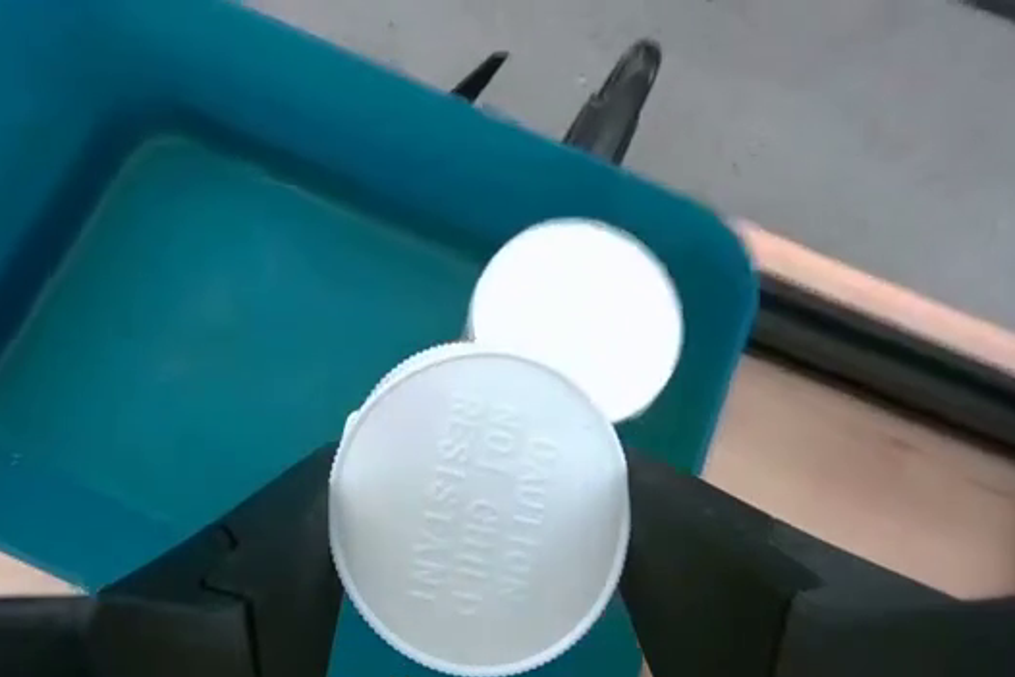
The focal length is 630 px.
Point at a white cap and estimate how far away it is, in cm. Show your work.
Position in the image: (577, 307)
Edge pixels: (495, 254), (677, 360)
Apparent span = sqrt((677 - 495)^2 + (360 - 254)^2) = 211 px
Actual span ≈ 4.3 cm
Depth = focal length * actual span / apparent span = 630 * 4.3 / 211 = 12.8 cm
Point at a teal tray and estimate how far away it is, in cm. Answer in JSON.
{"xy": [164, 218], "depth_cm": 19.6}
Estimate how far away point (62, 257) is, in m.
0.190
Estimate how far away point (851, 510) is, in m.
0.196
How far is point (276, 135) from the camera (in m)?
0.185
